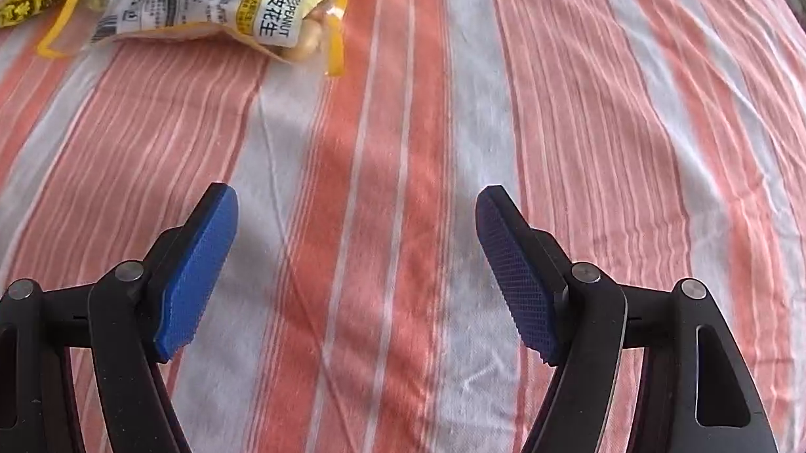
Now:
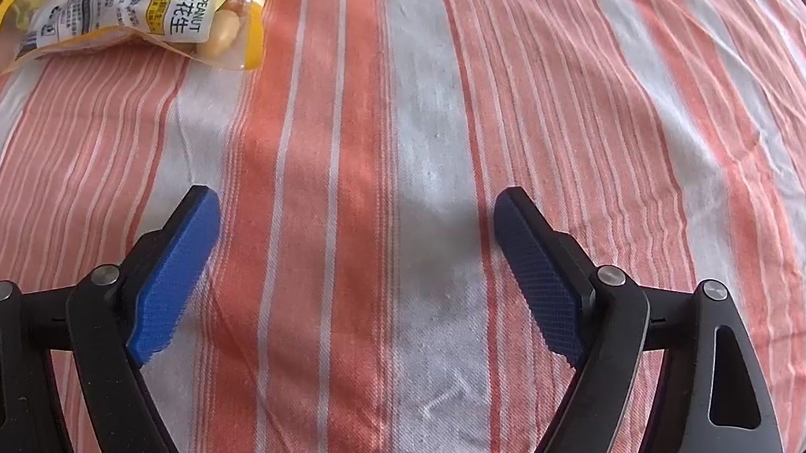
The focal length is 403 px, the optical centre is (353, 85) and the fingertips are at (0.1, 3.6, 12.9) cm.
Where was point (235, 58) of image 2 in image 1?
[320, 64]
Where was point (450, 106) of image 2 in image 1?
[502, 125]
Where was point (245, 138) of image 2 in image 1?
[326, 135]
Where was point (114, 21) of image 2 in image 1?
[202, 17]
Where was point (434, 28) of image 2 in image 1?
[491, 55]
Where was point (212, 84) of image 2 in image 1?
[293, 85]
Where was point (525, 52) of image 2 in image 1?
[566, 84]
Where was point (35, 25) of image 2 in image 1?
[115, 9]
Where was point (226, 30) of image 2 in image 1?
[312, 38]
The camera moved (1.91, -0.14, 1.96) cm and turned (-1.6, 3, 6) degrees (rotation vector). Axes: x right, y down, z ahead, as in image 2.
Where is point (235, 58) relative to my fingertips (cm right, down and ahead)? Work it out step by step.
Same point in image 1: (320, 64)
Lens distortion: small
Corrected for the turn = (320, 64) rotated by (1.6, -3, -6) degrees = (296, 57)
Parallax in x = 296 - 235 = 61 px
Pixels from centre = 296 - 353 = -57 px
Depth = (focal length * move right - pixels from centre * move ahead) / parallax = (403 * 1.91 - (-57) * 1.96) / 61 = (769.73 - (-111.72)) / 61 = 881.45 / 61 = 14.5 cm
Right of the camera: about -4.4 cm
Down from the camera: about -1.0 cm
From the fingertips = (right, down, depth) - fingertips = (-4.4, -1.0, 14.5) - (0.1, 3.6, 12.9) = (-4.5, -4.6, 1.6) cm
Between the fingers? no
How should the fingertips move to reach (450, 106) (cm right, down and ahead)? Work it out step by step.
Same point in image 1: (502, 125)
Lens distortion: too large to triangulate
Estimated depth: about 13.6 cm
Right of the camera = (x - centre x) * depth / focal length = (450 - 353) * 13.6 / 403 = 3.3 cm
Down from the camera = (y - centre y) * depth / focal length = (106 - 85) * 13.6 / 403 = 0.7 cm
From the fingertips = (right, down, depth) - fingertips = (3.3, 0.7, 13.6) - (0.1, 3.6, 12.9) = (3.2, -2.9, 0.7) cm
Between the fingers? no
